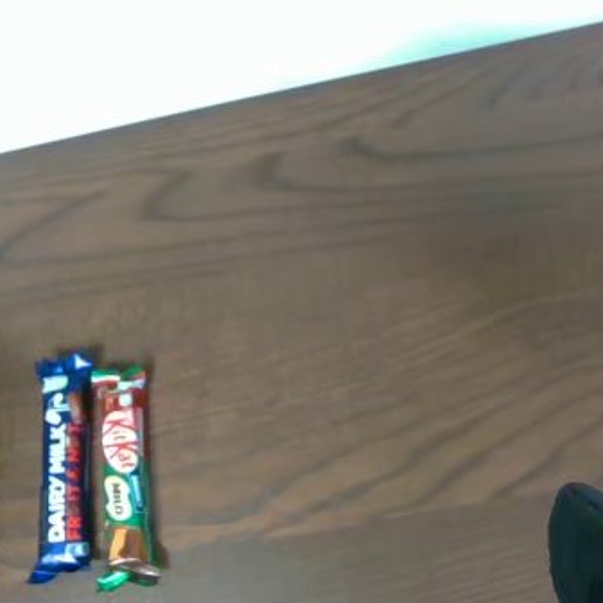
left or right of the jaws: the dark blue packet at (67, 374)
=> left
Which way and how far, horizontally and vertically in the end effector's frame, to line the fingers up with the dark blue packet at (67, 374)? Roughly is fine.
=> left by 5 in and down by 5 in
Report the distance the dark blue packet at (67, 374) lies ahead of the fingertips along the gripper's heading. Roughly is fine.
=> approximately 11 in
